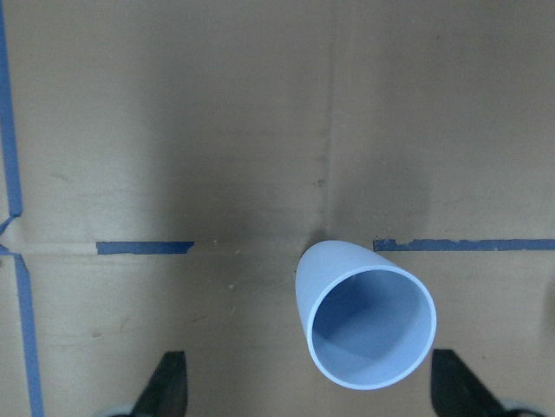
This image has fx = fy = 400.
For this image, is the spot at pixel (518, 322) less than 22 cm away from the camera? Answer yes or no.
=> no
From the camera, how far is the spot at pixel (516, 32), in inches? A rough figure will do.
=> 12 in, roughly.
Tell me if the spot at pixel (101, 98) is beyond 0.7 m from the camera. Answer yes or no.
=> no
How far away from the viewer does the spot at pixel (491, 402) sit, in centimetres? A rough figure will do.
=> Depth: 11 cm.
